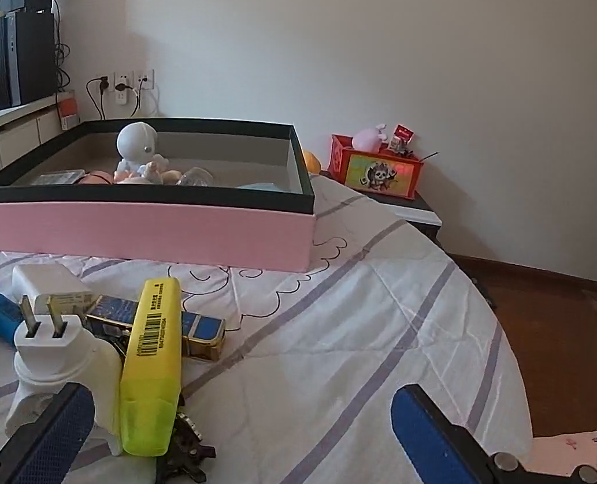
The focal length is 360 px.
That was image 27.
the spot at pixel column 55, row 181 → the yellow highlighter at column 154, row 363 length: 9.4 in.
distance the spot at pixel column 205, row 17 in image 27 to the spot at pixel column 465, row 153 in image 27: 49.1 in.
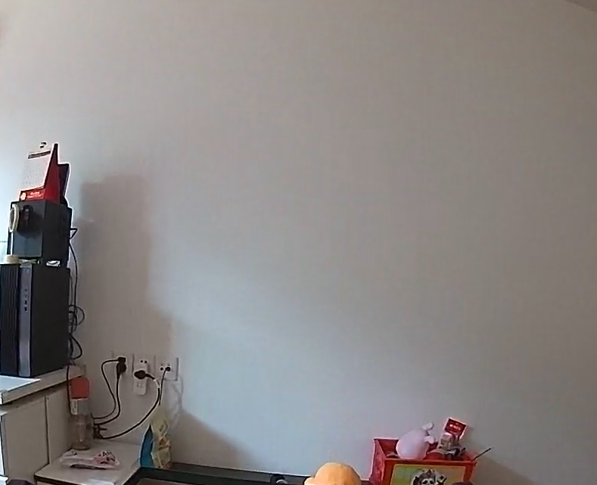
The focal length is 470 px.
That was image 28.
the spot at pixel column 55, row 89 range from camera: 69.9 in.
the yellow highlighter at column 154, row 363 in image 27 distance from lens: 5.3 in.
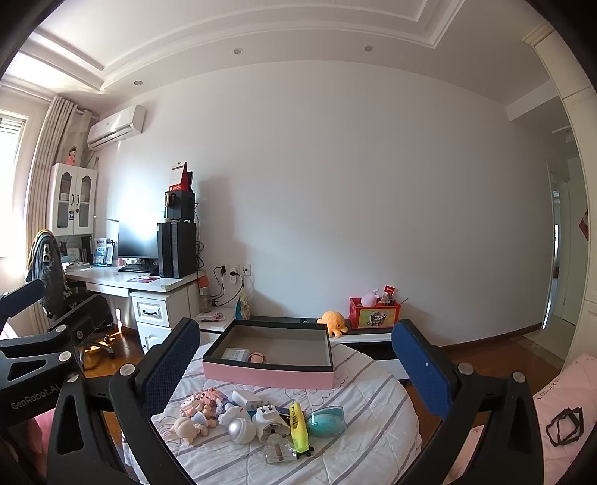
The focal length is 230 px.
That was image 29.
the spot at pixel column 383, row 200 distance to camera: 62.7 in.
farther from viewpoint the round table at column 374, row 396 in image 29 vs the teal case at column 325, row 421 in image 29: The round table.
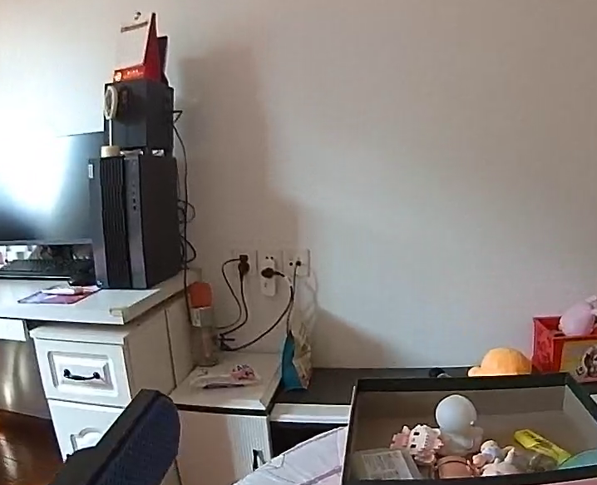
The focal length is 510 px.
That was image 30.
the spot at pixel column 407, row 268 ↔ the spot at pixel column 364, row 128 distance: 18.4 in.
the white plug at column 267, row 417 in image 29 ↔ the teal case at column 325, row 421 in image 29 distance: 3.6 in.
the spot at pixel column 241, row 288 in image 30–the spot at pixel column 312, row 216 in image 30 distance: 13.0 in.
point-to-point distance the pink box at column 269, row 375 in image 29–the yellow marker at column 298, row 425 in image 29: 6.1 in.
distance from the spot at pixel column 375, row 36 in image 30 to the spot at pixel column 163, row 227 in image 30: 35.2 in.
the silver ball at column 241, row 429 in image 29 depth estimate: 10.3 in.
